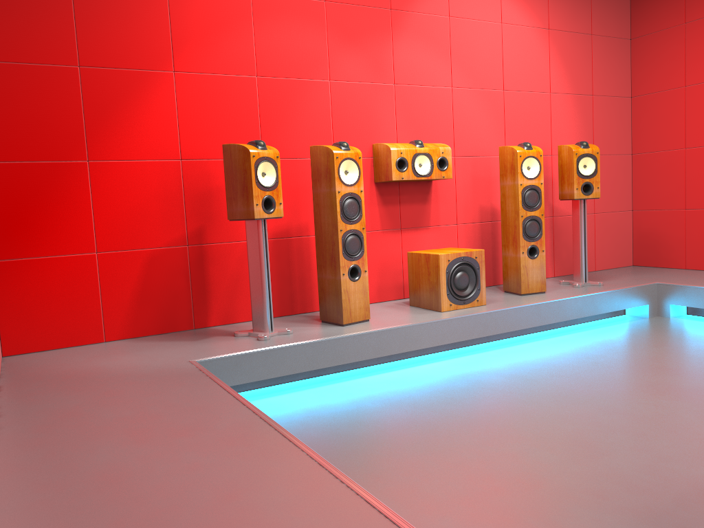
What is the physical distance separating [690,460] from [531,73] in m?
3.49

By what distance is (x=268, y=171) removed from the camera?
325 centimetres

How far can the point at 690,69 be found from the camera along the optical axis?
4.91 meters

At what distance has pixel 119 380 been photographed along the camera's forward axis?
8.48 ft

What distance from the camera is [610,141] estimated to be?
5304 millimetres

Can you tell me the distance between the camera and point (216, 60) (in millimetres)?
3606

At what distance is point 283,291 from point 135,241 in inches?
37.6

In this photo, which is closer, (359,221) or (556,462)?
(556,462)

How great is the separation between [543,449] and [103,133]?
107 inches

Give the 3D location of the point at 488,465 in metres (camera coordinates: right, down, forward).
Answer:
(0.48, 0.71, 2.15)

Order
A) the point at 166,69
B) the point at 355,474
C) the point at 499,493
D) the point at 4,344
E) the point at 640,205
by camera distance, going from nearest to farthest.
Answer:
the point at 499,493 → the point at 355,474 → the point at 4,344 → the point at 166,69 → the point at 640,205

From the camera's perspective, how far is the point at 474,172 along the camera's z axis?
459 centimetres

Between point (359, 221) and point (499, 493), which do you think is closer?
point (499, 493)

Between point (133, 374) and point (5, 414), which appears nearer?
point (5, 414)

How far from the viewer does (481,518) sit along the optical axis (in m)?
1.79

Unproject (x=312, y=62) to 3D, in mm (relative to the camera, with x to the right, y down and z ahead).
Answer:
(-253, -1287, 3902)

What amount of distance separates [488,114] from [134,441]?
3649 mm

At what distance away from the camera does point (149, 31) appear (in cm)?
341

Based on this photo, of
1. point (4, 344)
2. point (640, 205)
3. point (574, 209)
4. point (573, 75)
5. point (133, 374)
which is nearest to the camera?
point (133, 374)

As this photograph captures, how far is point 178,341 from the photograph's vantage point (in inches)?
131

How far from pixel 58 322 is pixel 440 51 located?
10.1 feet

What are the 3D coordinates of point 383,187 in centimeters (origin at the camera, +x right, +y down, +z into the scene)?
(22, -53, 422)

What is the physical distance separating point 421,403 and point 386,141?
202 cm
